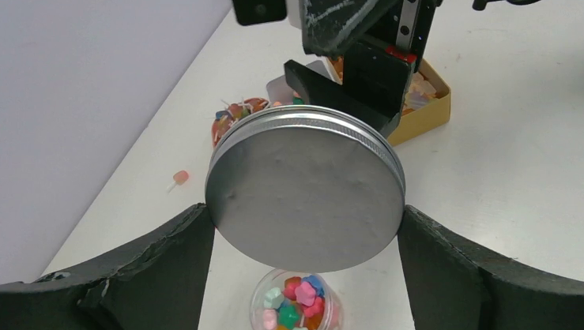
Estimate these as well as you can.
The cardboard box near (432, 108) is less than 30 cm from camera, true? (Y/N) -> N
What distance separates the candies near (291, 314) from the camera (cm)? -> The camera is 35.0 cm from the candies near (291, 314).
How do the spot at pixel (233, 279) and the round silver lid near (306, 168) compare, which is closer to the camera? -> It's the round silver lid near (306, 168).
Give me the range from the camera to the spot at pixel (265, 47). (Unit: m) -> 0.701 m from the camera.
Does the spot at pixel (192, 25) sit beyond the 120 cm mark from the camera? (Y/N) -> N
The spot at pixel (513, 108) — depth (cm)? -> Its depth is about 43.0 cm.
